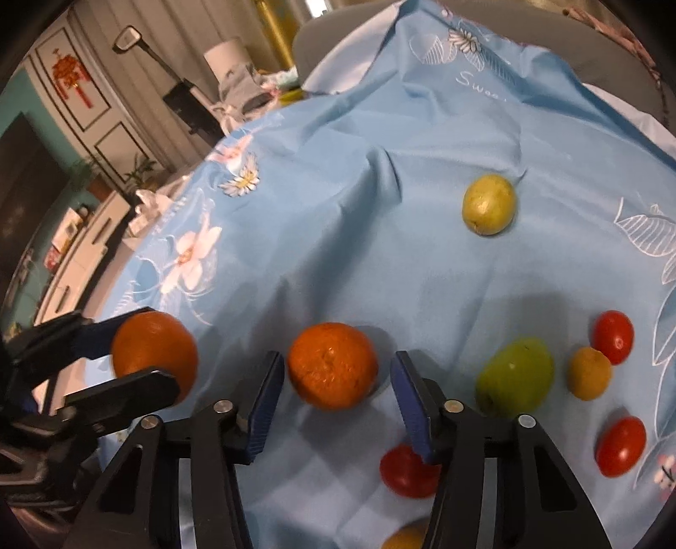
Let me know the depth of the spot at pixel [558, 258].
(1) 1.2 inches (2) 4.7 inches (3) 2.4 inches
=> 2
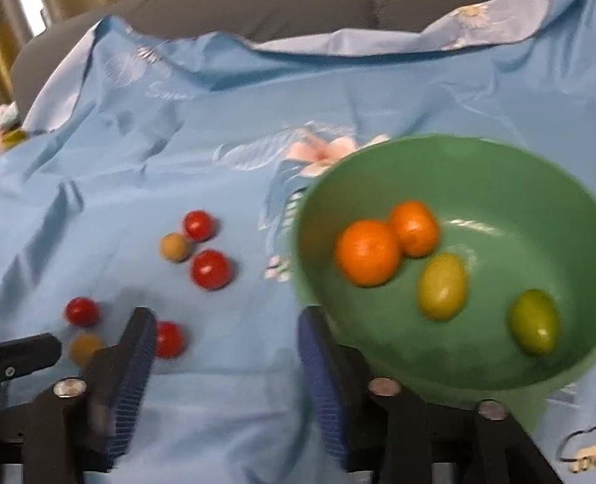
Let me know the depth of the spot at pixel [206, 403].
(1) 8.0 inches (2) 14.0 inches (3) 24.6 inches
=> 1
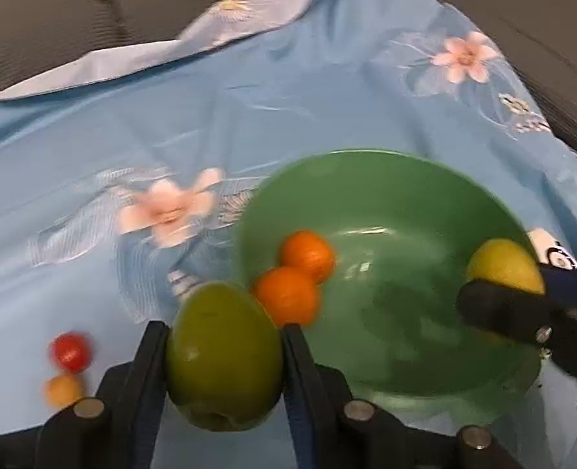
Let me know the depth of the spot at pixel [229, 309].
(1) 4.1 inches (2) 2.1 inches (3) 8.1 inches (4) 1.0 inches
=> 1
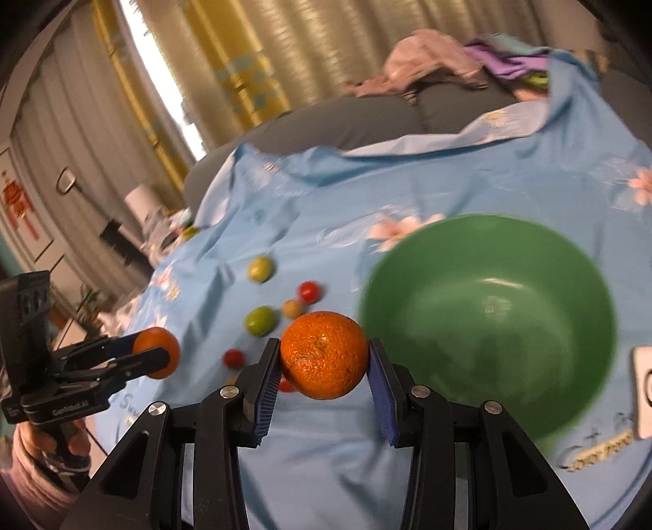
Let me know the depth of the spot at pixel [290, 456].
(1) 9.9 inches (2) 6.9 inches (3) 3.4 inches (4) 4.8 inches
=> 2
